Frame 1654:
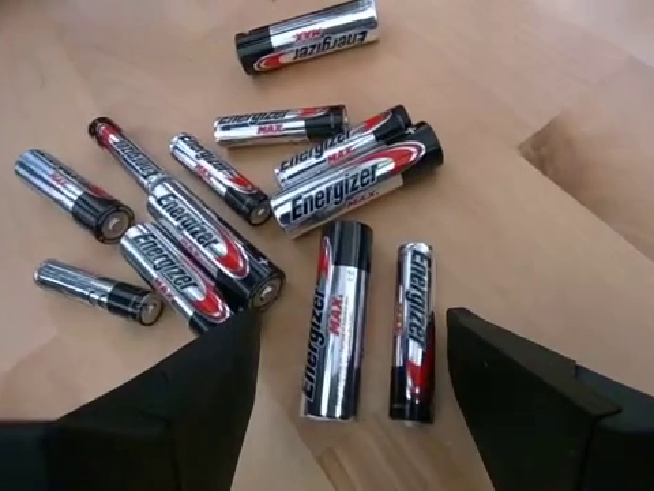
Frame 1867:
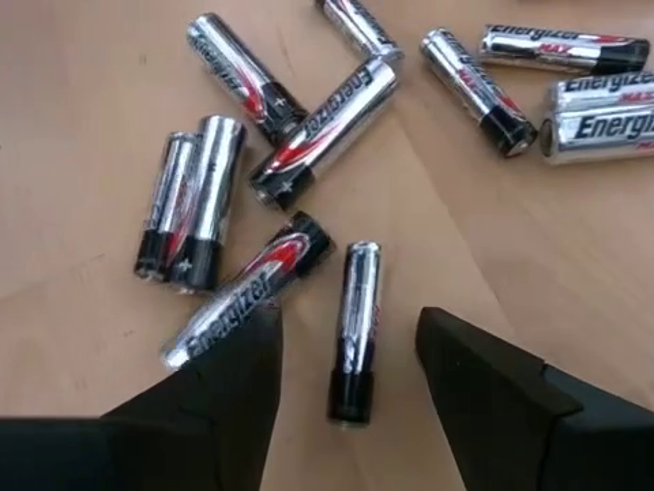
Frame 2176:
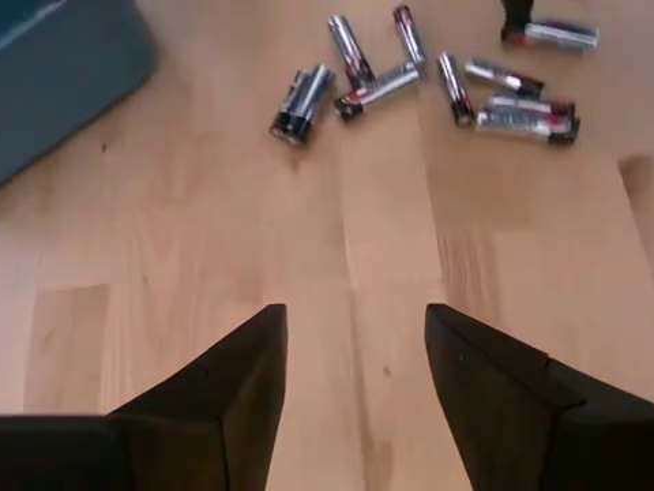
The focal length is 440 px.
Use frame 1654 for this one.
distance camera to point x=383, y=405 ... 0.107m
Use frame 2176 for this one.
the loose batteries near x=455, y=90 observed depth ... 0.244m
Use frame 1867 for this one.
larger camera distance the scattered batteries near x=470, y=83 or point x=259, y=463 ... The scattered batteries near x=470, y=83
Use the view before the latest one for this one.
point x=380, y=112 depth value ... 0.125m
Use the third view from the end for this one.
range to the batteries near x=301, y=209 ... 0.123m
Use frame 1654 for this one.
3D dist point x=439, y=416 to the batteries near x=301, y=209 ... 0.064m
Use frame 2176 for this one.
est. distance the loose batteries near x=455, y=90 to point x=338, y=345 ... 0.152m
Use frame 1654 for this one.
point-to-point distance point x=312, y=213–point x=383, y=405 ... 0.054m
